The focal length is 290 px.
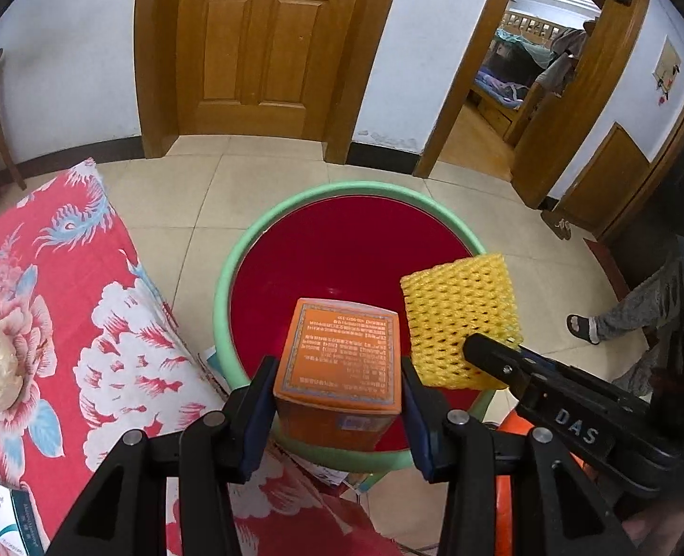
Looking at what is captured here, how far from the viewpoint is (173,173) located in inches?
41.12

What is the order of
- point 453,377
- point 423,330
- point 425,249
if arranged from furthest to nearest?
point 425,249 → point 423,330 → point 453,377

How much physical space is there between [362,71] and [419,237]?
0.999 meters

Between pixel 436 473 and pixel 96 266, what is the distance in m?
0.234

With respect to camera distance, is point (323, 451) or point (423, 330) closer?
point (323, 451)

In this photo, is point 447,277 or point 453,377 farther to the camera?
point 447,277

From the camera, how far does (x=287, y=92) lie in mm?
1159

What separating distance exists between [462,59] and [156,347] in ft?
4.414

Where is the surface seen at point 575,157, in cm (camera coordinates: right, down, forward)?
(148.4, -78.7, 128.5)

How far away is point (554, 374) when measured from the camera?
104mm

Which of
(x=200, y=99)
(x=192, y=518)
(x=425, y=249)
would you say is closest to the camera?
(x=192, y=518)

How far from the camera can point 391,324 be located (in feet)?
0.385

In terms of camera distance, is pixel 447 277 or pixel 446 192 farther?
pixel 446 192

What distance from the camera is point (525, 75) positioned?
8.297 ft

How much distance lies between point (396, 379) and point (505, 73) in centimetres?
440.9

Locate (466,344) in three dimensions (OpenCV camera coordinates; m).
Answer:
(0.074, 0.039, 0.159)

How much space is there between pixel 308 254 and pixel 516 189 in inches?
76.76

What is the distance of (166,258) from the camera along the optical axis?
31.81 inches

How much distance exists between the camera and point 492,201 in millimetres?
1469

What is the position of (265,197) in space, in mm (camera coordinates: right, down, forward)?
(-290, -308, 1056)

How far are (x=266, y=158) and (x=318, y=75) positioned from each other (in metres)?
0.468

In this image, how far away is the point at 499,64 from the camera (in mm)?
2730

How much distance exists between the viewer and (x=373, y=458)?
0.149 meters
